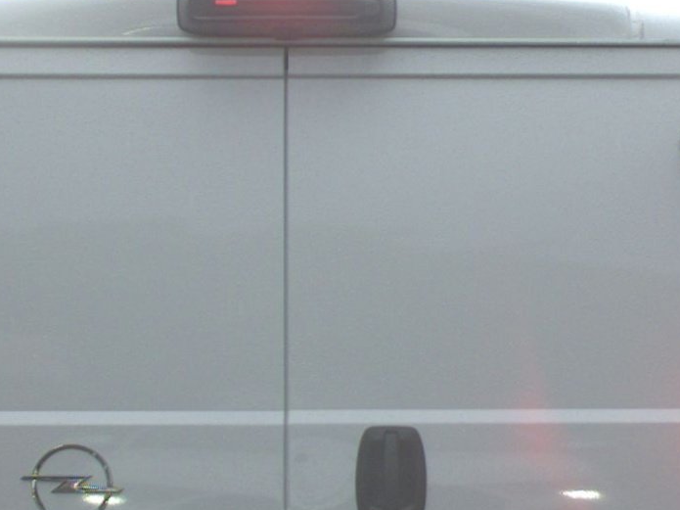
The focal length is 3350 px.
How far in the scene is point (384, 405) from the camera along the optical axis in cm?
668

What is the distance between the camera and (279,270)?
22.1 ft

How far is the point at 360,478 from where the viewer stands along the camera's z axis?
6.66 metres

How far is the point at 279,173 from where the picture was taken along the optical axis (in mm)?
6734

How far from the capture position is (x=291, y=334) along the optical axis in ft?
21.9

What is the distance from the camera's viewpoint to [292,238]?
22.0 feet

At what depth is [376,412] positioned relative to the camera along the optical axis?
6675 millimetres

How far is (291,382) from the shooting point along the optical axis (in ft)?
21.9
